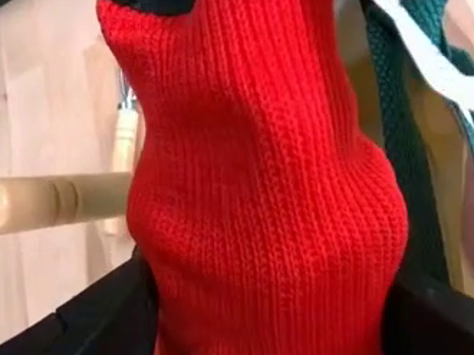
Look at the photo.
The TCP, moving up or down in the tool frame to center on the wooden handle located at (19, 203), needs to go 0.3 cm up.
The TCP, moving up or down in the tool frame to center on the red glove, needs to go 2.5 cm up.
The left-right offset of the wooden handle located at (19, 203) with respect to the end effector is 7.1 cm left.
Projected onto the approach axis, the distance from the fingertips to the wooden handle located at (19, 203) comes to 3.2 cm.
